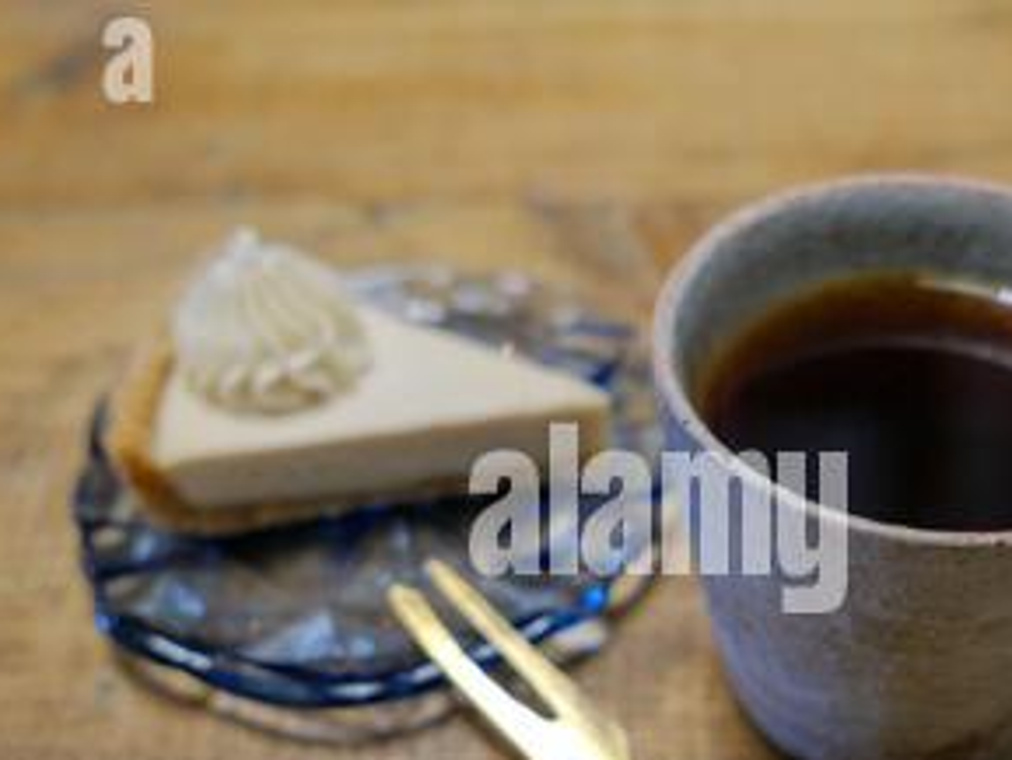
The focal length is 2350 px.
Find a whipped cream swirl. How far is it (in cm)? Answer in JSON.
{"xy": [267, 330], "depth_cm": 44.9}
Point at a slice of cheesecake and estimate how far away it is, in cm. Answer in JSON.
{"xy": [320, 401], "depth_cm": 45.7}
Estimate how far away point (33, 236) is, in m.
0.52
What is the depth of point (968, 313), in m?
0.41
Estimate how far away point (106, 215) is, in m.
0.52
